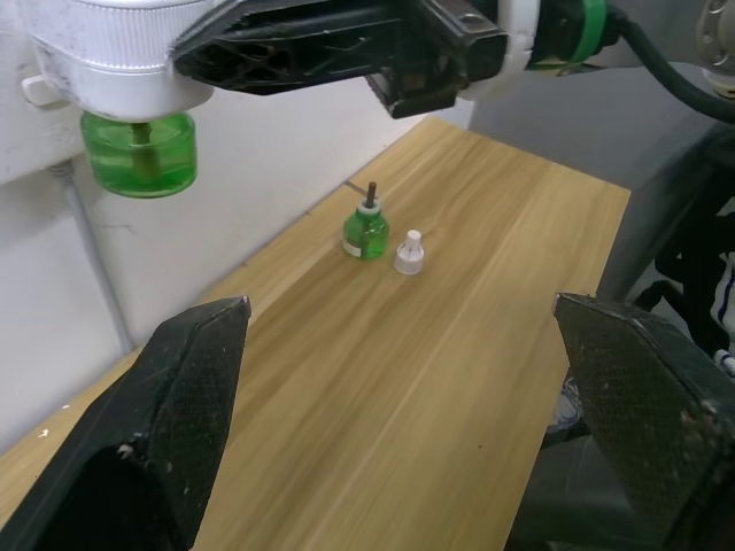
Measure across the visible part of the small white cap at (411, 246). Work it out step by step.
Real span ≈ 4.2 cm
Edges: (405, 273), (416, 230)
Span in the image = √((416 - 405)² + (273 - 230)²) = 44 px
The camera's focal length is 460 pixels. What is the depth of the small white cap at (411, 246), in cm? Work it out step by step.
Depth = focal length × real span / span in the image = 460 × 4.2 / 44 = 43.9 cm
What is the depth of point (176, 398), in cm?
6.5
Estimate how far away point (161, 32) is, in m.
0.128
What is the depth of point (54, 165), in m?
0.219
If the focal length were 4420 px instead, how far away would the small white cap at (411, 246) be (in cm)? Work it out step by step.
Depth = focal length × real span / span in the image = 4420 × 4.2 / 44 = 421.9 cm
